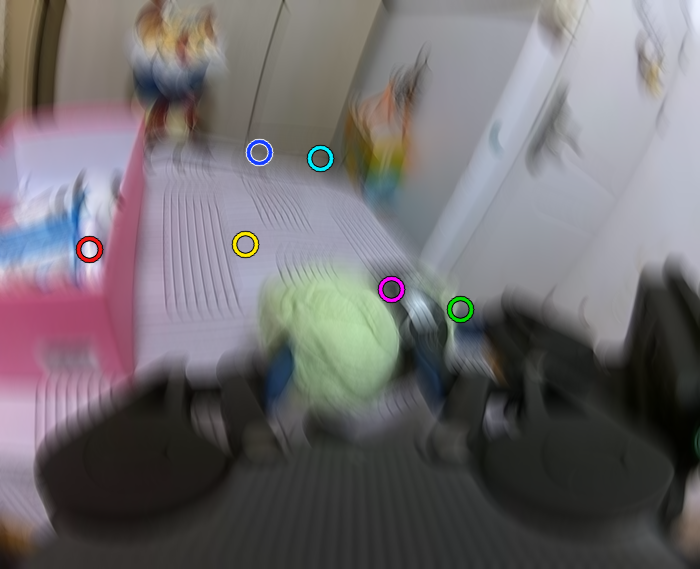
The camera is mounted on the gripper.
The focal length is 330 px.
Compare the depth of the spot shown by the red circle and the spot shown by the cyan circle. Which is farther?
The spot shown by the cyan circle
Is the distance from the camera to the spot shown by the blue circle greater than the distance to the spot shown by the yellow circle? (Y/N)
Y
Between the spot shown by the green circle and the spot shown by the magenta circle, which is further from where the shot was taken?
The spot shown by the green circle
